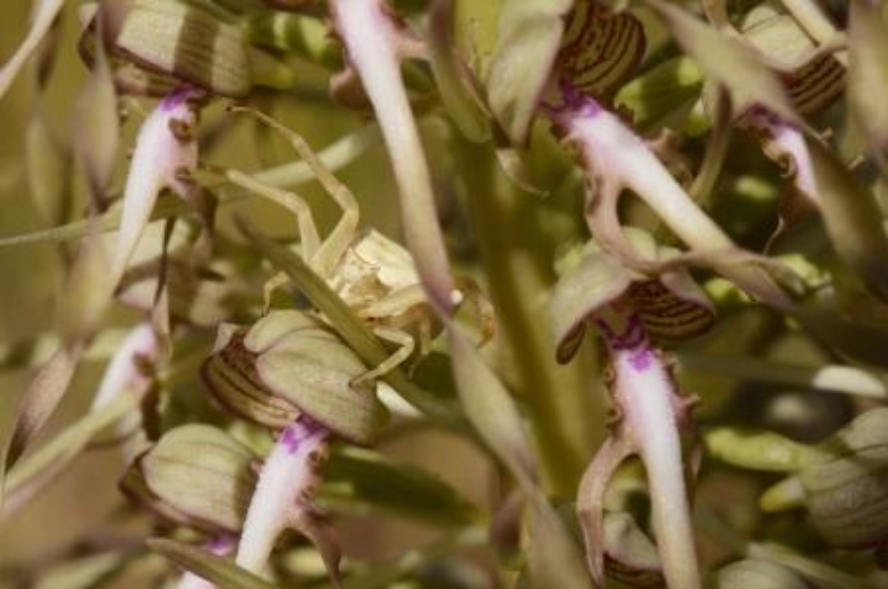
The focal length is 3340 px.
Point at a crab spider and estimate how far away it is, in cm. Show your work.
Pixel: (353, 260)
Edges: (234, 108), (423, 352)
Size in the image = √((423 − 234)² + (352 − 108)²) = 309 px
Real size ≈ 1.9 cm
Distance = focal length × real size ÷ size in the image = 3340 × 1.9 ÷ 309 = 20.5 cm
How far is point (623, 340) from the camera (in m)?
0.204
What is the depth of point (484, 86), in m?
0.200
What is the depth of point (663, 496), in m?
0.198
